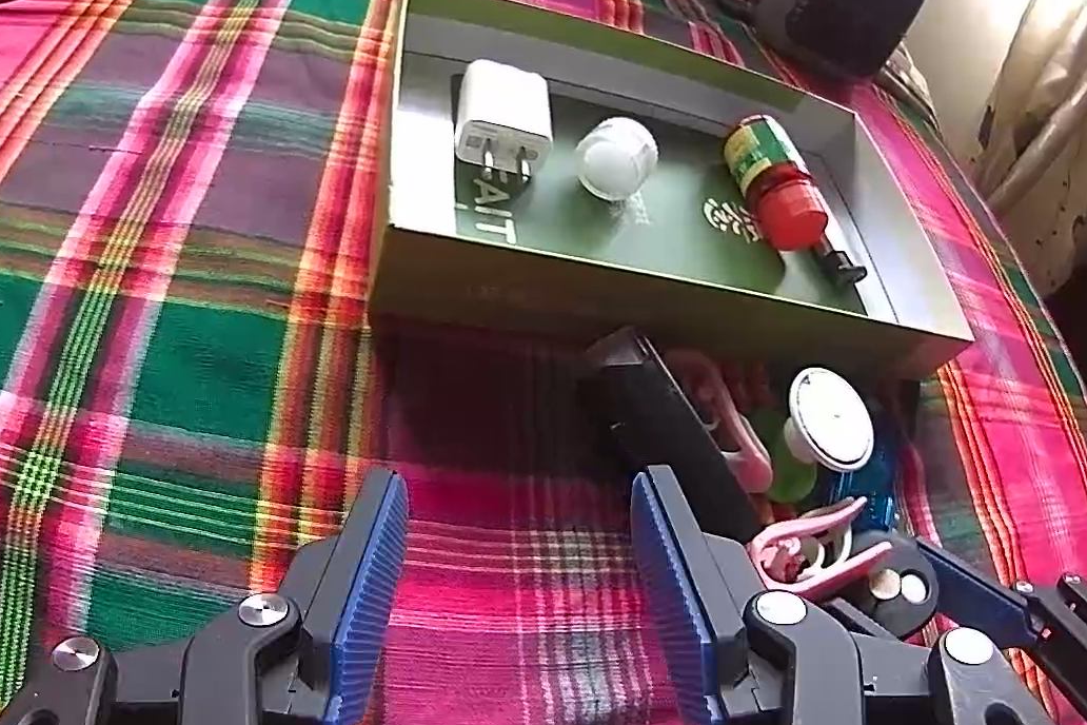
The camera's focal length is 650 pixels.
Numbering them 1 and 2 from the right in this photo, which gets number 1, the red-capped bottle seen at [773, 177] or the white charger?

The red-capped bottle

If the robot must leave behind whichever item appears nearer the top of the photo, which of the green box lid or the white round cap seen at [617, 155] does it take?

The green box lid

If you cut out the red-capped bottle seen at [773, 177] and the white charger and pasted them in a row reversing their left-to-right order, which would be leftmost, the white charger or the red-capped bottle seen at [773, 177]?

The red-capped bottle

